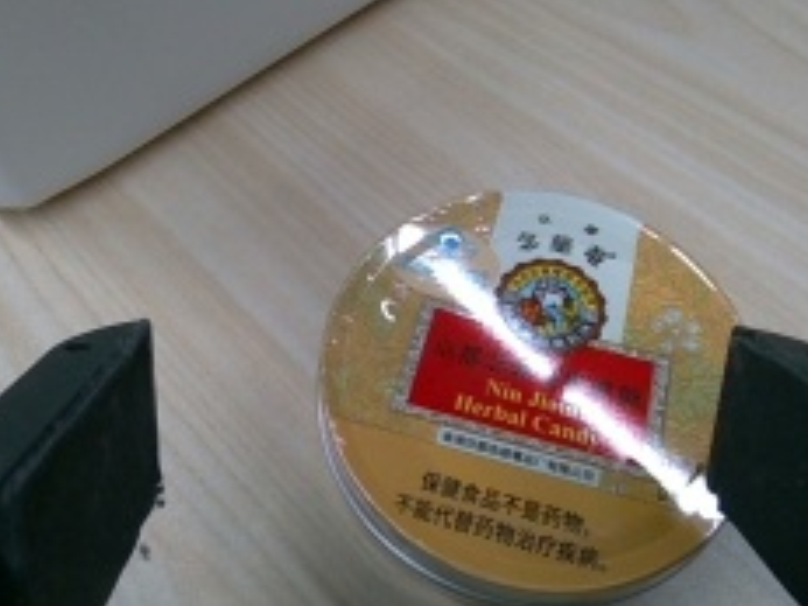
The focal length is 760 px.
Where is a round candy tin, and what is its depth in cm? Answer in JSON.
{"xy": [526, 334], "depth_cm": 12.5}
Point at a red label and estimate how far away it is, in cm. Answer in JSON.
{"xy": [568, 401], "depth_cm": 11.9}
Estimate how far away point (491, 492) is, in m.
0.112
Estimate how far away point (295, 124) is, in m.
0.181
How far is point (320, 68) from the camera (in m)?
0.190
